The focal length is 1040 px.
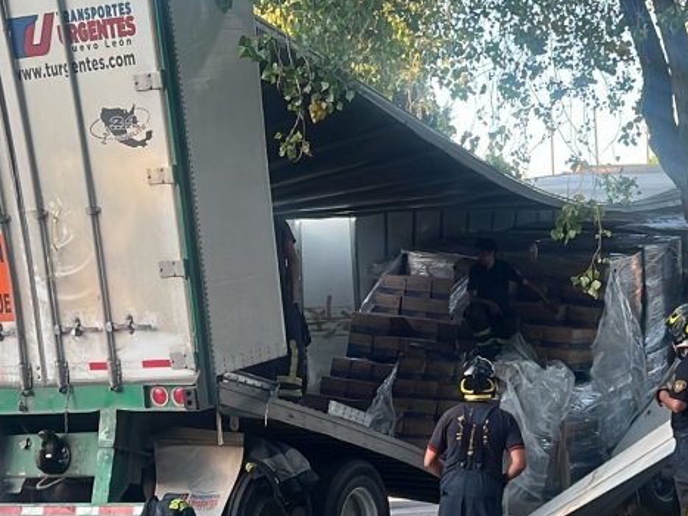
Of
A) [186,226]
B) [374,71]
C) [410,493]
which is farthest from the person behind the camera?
[410,493]

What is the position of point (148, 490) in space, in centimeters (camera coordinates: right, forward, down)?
(-128, 692, 152)

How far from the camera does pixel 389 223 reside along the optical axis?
1255 cm

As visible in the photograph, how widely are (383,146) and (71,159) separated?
306 cm

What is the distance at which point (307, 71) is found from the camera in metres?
6.61

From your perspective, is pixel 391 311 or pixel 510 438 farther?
pixel 391 311

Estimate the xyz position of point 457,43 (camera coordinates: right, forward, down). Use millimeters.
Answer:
(790, 7261, -1491)

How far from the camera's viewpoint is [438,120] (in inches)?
314

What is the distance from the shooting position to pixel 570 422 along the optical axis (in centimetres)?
941

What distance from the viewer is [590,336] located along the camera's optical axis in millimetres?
10164

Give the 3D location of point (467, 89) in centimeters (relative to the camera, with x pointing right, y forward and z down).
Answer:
(85, 713, -115)

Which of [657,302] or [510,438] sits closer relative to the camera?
[510,438]

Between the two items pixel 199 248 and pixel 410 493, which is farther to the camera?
pixel 410 493

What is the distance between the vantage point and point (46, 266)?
6.47 m

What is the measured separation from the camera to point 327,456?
774cm

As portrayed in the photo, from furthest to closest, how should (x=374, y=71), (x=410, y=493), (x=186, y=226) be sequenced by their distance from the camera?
1. (x=410, y=493)
2. (x=374, y=71)
3. (x=186, y=226)

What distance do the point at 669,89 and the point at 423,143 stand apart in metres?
2.03

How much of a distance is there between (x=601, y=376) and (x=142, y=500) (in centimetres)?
485

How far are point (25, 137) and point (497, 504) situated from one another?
3573 mm

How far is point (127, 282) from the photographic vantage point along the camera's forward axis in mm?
6321

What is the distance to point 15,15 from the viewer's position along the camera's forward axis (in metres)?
6.30

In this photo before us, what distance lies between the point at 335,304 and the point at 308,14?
5.92 meters

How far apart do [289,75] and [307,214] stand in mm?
5256
